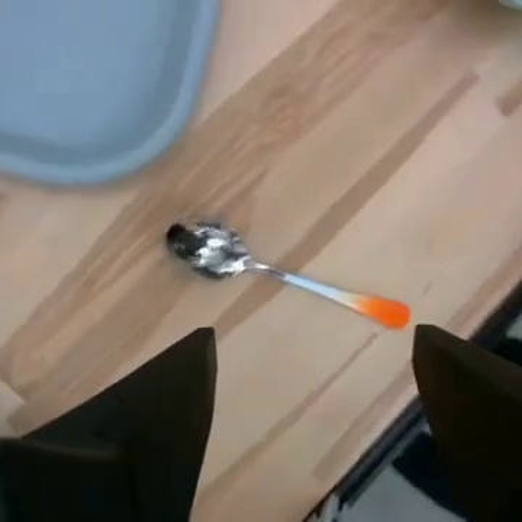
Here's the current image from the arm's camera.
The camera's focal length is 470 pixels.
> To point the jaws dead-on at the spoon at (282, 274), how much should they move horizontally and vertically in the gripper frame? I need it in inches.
left by 0.2 in, down by 2.0 in
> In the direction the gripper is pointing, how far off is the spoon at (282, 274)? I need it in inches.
7.1 in
